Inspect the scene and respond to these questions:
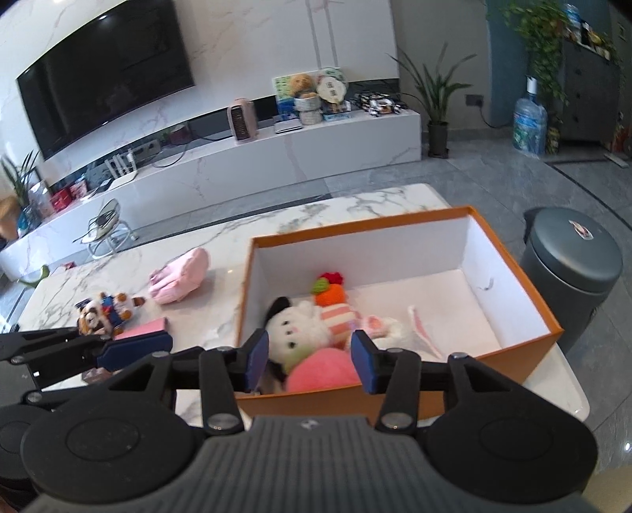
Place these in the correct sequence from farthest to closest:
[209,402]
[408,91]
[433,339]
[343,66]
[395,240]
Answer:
[408,91] > [343,66] > [395,240] > [433,339] > [209,402]

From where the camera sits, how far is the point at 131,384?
7.0 centimetres

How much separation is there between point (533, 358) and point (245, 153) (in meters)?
1.536

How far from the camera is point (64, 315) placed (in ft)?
1.646

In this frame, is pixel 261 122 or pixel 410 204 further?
pixel 261 122

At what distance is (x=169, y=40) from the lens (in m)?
1.089

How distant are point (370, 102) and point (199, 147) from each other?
103.1cm

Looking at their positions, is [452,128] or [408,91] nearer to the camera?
[408,91]

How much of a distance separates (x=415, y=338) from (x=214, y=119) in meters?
1.741

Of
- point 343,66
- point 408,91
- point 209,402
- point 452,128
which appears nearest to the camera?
point 209,402

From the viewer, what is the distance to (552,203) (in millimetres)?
1155

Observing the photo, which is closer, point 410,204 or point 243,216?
point 410,204

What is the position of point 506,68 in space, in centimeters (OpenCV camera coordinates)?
(144.5, -145.9, 146.0)

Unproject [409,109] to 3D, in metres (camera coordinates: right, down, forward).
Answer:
(0.580, -0.920, 1.508)

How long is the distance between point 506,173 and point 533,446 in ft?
6.155

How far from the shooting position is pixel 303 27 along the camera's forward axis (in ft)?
4.151

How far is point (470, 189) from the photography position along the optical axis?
1349 millimetres

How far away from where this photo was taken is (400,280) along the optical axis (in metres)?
0.421

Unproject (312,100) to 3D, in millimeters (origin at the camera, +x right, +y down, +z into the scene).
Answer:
(6, -893, 1425)

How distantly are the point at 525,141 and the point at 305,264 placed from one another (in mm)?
2112

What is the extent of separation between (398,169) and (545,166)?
1.102m

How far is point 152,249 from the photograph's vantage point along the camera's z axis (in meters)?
0.622

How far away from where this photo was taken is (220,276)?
50.5 centimetres
